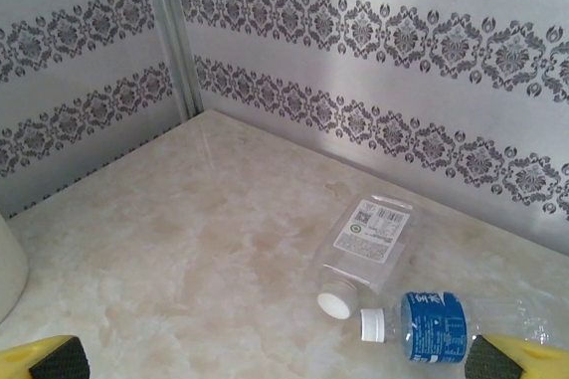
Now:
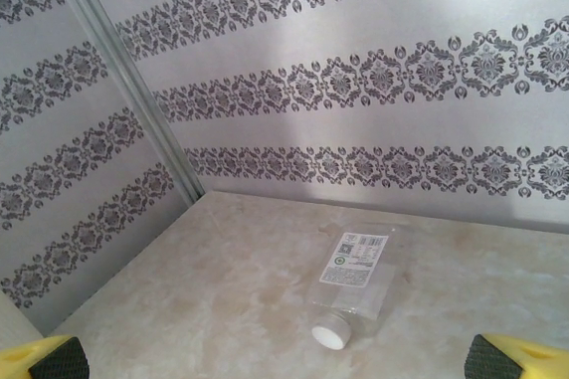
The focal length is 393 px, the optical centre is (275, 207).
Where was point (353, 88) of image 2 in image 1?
[417, 47]
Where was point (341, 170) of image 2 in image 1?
[366, 131]
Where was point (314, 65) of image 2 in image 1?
[384, 8]
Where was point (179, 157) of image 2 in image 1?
[186, 63]
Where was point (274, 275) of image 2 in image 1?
[271, 220]
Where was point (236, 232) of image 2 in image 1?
[235, 163]
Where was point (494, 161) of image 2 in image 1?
[532, 169]
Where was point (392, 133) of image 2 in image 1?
[439, 109]
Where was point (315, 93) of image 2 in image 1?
[372, 40]
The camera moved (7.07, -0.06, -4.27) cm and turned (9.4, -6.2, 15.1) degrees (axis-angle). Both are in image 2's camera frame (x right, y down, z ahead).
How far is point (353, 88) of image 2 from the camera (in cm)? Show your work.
Same point in image 1: (417, 47)
Lens distortion: small
Corrected for the turn = (417, 47) rotated by (-9.4, 6.2, -15.1) degrees = (418, 77)
Parallax in x = 418 - 353 = 65 px
Pixels from centre = 418 - 275 = 143 px
Depth = (focal length · move right - pixels from centre · move ahead) / parallax = (393 · 7.07 - 143 · (-4.27)) / 65 = (2778.51 - (-610.61)) / 65 = 3389.12 / 65 = 52.1 cm
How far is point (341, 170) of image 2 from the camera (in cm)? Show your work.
Same point in image 1: (366, 131)
Lens distortion: small
Corrected for the turn = (366, 131) rotated by (-9.4, 6.2, -15.1) degrees = (394, 168)
Parallax in x = 394 - 341 = 53 px
Pixels from centre = 394 - 275 = 119 px
Depth = (focal length · move right - pixels from centre · move ahead) / parallax = (393 · 7.07 - 119 · (-4.27)) / 53 = (2778.51 - (-508.13)) / 53 = 3286.64 / 53 = 62.0 cm
